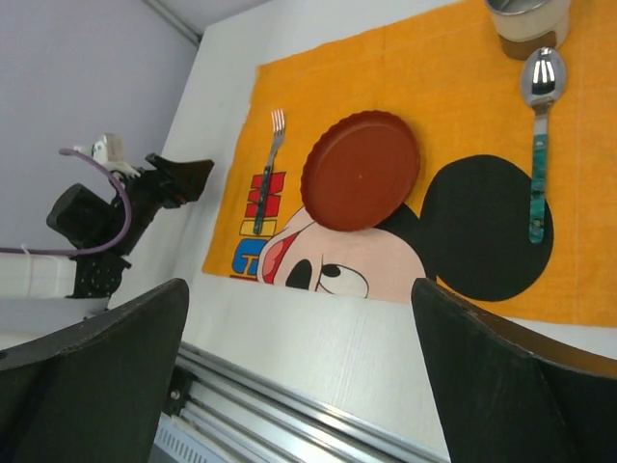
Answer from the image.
I need the approach-axis distance from the fingertips to the spoon. Answer in a sentence.
Answer:
Moving straight along its axis, the tool tip reaches the level of the spoon after 11.7 in.
How far left or right should I steer the arm to line up with the cup? Answer in a sentence.
Answer:
Compared with the fingertips, the cup sits off to the side by 9.0 in right.
how far left-right is the spoon relative to the hand
Answer in a sentence.
Answer:
With respect to the gripper tips, the lateral displacement of the spoon is 9.9 in right.
How far off is the cup from whoever took this picture? Answer in a sentence.
Answer:
Looking through the camera, the cup is about 15.0 in away.
